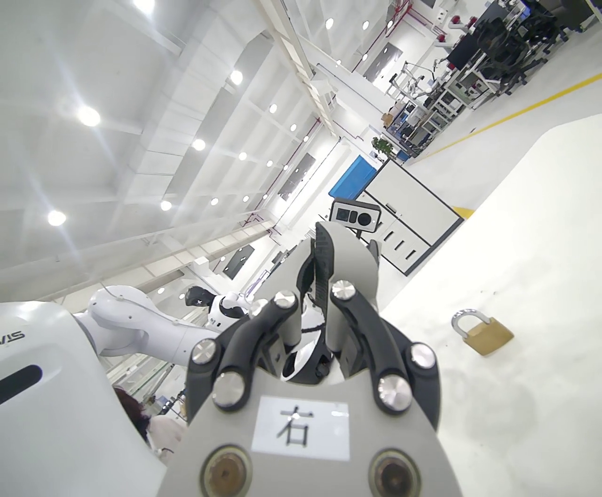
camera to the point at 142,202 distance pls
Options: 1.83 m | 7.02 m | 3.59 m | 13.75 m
3.59 m
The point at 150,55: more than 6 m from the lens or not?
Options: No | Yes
No
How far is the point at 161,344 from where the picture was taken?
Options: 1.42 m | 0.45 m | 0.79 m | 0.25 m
0.45 m
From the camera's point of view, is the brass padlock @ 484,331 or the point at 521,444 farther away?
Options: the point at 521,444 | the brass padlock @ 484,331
the brass padlock @ 484,331
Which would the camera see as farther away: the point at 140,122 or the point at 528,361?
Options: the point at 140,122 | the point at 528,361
the point at 140,122
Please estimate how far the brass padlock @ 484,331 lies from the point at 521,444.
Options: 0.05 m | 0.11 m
0.11 m
